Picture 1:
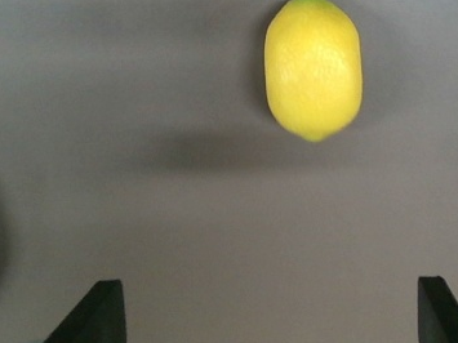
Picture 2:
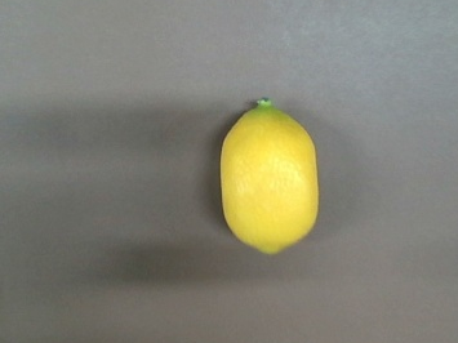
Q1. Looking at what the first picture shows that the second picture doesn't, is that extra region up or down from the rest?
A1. down

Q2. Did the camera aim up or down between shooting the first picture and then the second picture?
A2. up

